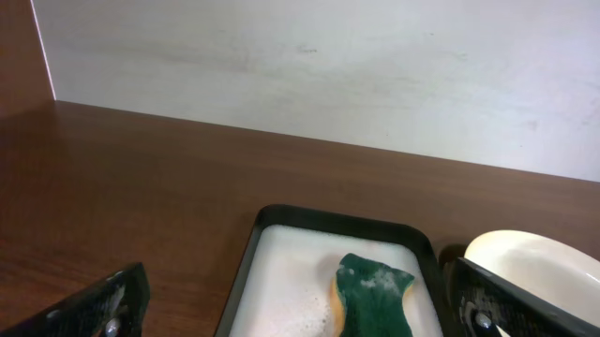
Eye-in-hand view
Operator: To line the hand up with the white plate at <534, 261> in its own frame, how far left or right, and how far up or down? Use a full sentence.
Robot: In the gripper's frame, pointing the fingers straight at the white plate at <534, 261> calls for a shift of 26.4 cm to the right and 17.2 cm down.
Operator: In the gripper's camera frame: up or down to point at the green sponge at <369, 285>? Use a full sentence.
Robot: To be aimed dead at the green sponge at <369, 285>, I should move in my camera view down.
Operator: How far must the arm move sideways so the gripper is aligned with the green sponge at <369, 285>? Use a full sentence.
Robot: Lining my fingers up with the green sponge at <369, 285> takes a sideways move of 6.0 cm to the right.
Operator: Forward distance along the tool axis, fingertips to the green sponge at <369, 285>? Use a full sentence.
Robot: In the pointing direction, the distance still to close between the jaws and the green sponge at <369, 285> is 12.3 cm.
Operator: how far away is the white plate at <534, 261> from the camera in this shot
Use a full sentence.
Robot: The camera is separated from the white plate at <534, 261> by 34.1 cm.
